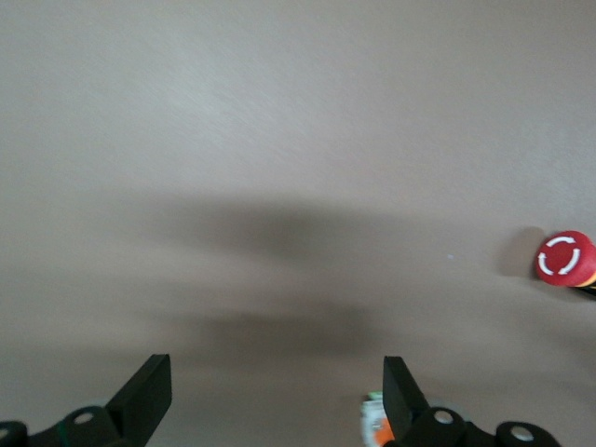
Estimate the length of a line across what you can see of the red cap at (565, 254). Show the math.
Physical span ≈ 3.6 cm
Edges: (565, 231), (565, 285)
Apparent span = 285 - 231 = 54 px
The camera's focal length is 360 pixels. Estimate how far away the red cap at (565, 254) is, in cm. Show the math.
Distance = focal length * physical span / apparent span = 360 * 3.6 / 54 = 24.0 cm
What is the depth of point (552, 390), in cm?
27.6
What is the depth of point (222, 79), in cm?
21.3
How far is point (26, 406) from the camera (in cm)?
23.5
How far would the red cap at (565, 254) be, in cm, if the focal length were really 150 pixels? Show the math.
Distance = focal length * physical span / apparent span = 150 * 3.6 / 54 = 10.0 cm
